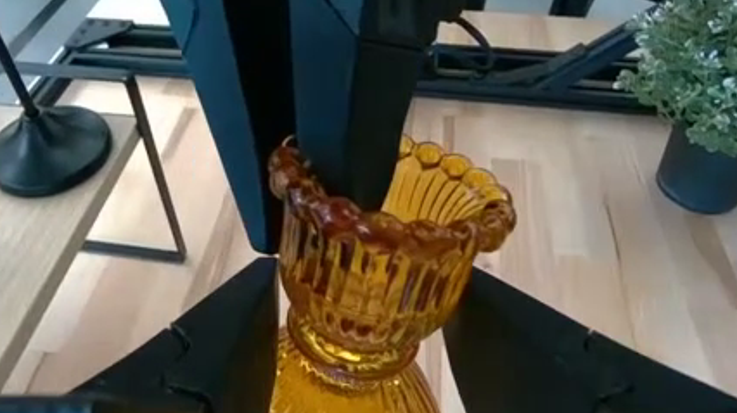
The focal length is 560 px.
Tell me the distance between the camera and the spot at (329,320). Use m.
=> 0.093
Estimate the distance between the camera and the spot at (663,315). Use m.
=> 0.438
Along the viewing direction, how far away is the spot at (196,6)? Use m.
=> 0.090
Say the depth of the spot at (35,209). Use m.
=> 0.275
